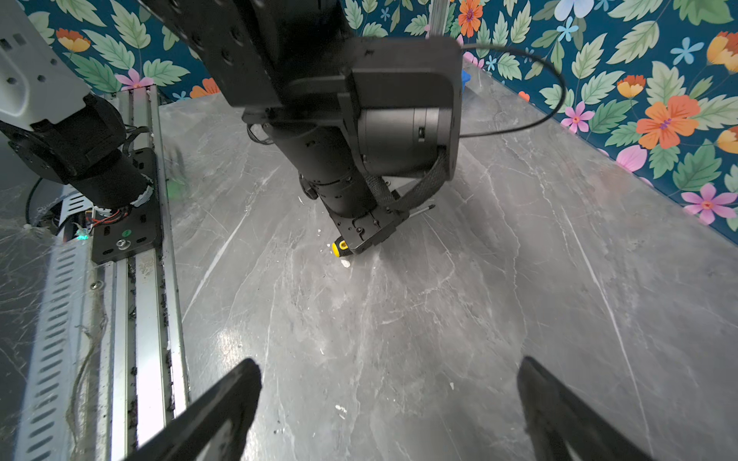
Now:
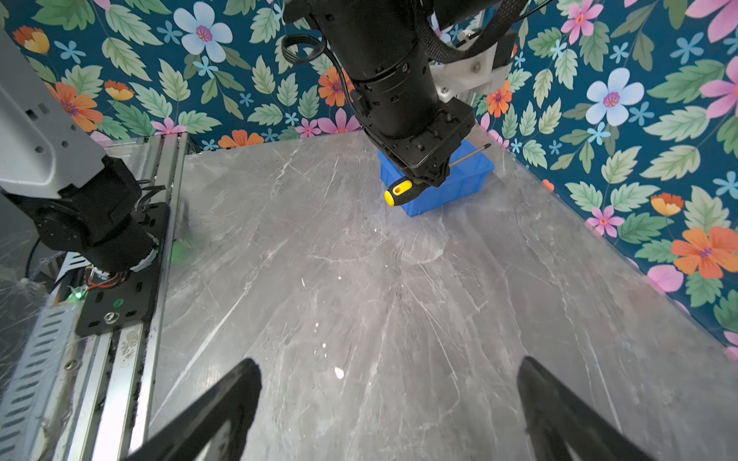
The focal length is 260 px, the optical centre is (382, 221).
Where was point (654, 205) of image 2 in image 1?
[620, 90]
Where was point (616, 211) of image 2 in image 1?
[587, 105]
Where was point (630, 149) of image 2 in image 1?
[596, 38]
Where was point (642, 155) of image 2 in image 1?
[608, 42]
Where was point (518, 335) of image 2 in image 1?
[502, 217]
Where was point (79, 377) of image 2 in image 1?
[106, 294]
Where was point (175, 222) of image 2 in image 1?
[164, 164]
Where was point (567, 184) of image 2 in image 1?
[542, 91]
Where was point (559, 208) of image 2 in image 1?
[534, 113]
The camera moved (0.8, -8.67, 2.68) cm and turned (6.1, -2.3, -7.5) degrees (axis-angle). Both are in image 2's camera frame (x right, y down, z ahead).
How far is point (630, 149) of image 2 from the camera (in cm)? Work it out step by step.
Same point in image 1: (596, 38)
Lens distortion: small, but non-square pixels can throw off triangulation
Depth by eye ≈ 44.3 cm
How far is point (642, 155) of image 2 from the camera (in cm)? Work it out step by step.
Same point in image 1: (608, 42)
Lens distortion: small, but non-square pixels can throw off triangulation
Depth by eye ≈ 42.9 cm
